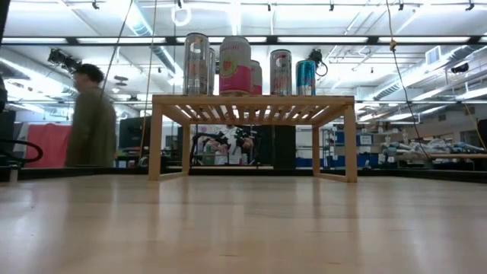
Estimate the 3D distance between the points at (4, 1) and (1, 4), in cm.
0.9
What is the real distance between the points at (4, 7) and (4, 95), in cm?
14.4
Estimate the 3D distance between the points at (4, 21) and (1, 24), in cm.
0.7
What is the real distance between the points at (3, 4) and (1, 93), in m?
0.143
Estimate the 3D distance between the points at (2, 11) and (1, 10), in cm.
0.3
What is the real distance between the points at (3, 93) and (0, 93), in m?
0.006
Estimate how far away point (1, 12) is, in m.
0.401
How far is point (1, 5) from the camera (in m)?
0.401
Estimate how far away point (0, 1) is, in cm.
39.7
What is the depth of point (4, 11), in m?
0.406
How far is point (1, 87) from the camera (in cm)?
40.2
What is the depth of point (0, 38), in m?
0.406
